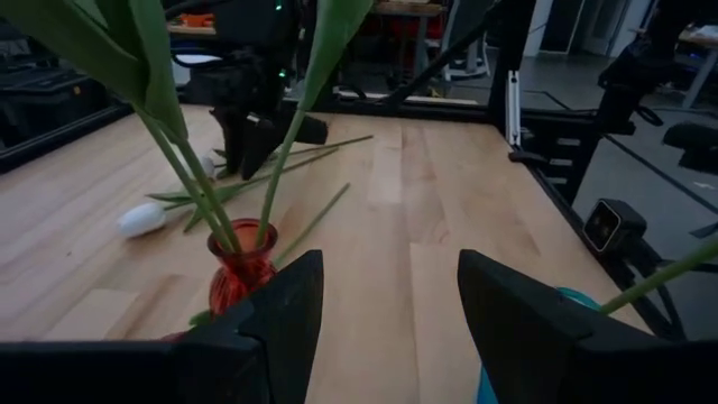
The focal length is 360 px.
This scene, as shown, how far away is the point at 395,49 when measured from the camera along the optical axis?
10.362 ft

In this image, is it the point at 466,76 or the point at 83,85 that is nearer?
the point at 83,85

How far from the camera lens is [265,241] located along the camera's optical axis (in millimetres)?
207

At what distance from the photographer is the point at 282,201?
0.449 metres

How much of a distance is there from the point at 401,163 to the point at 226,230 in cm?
40.5

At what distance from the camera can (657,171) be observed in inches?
97.51

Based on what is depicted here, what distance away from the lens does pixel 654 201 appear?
2.226 meters

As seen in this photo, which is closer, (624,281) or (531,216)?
(624,281)

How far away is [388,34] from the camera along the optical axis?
3081mm

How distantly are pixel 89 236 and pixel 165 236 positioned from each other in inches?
3.03

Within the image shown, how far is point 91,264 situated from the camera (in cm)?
33.7

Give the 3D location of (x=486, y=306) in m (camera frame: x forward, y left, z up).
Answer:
(0.087, -0.030, -0.024)

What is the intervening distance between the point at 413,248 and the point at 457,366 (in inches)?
5.44

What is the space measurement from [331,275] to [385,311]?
64mm

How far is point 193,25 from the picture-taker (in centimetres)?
270.3

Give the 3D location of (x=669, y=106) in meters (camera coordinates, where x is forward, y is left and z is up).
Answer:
(3.830, -3.281, 1.058)

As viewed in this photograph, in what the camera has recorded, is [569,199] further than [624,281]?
Yes

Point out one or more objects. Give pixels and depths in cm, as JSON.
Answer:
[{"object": "red vase", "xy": [242, 275], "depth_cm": 20.4}]
